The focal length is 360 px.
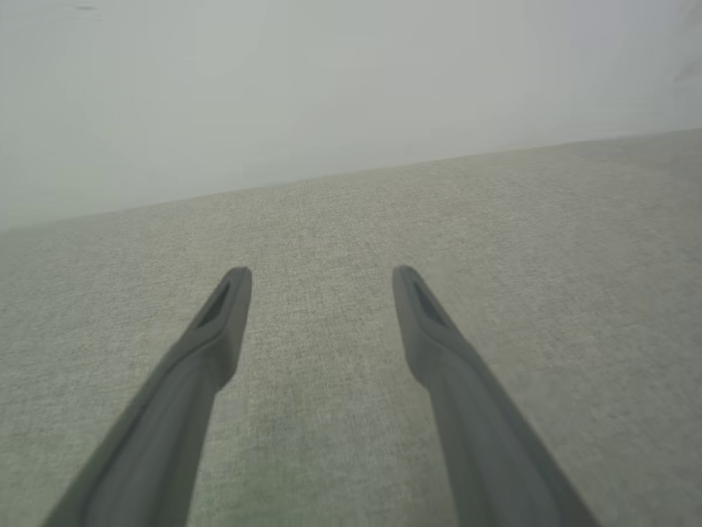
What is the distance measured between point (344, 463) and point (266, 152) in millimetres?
450

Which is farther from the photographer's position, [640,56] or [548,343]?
[640,56]

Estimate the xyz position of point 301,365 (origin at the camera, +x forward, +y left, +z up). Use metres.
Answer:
(0.154, 0.021, -0.044)

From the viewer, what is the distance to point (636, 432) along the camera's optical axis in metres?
0.124

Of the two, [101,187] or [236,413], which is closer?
[236,413]

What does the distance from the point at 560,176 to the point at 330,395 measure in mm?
261

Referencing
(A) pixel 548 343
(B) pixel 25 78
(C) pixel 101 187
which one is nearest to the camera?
(A) pixel 548 343

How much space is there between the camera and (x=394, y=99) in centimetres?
49.3

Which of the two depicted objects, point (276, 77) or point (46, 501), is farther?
point (276, 77)

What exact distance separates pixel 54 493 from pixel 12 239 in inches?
10.63

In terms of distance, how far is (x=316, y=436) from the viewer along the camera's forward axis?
5.09 inches

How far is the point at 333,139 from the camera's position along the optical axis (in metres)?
0.505

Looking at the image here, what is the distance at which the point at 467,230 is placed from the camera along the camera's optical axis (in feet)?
0.752

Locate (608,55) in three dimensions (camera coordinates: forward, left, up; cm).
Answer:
(52.1, -38.6, 31.1)

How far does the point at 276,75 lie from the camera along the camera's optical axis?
44.0cm

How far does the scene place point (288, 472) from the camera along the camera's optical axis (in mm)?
121

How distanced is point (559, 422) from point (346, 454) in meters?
0.076

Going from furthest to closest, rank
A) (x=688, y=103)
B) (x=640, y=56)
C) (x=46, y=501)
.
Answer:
1. (x=688, y=103)
2. (x=640, y=56)
3. (x=46, y=501)

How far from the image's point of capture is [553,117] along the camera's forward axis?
0.561 metres

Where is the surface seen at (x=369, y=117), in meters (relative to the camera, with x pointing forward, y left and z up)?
(0.499, -0.026, 0.207)

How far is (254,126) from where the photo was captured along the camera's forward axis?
18.50 inches

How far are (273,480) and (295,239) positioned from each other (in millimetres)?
147

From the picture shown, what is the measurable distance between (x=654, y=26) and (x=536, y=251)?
22.66 inches
